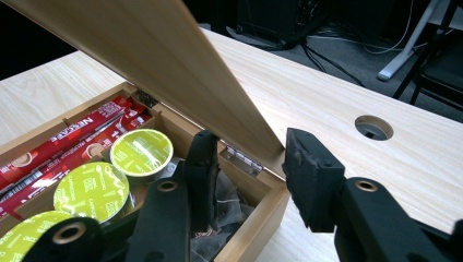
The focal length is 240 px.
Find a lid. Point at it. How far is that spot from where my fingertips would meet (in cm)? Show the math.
Where the fingertips would meet: pixel (249, 149), depth ~ 11.2 cm
Lid: pixel (142, 35), depth ~ 4.2 cm
Ahead = object depth - fingertip depth = 4.2 - 11.2 = -7.0 cm
Right of the fingertips ~ -2.5 cm
Down from the fingertips ~ -2.5 cm
Distance = sqrt(ahead**2 + right**2 + down**2) = sqrt((-7.0)**2 + (-2.5)**2 + (-2.5)**2) = 7.8 cm
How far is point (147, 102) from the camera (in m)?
0.259
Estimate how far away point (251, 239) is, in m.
0.157
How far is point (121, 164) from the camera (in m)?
0.199
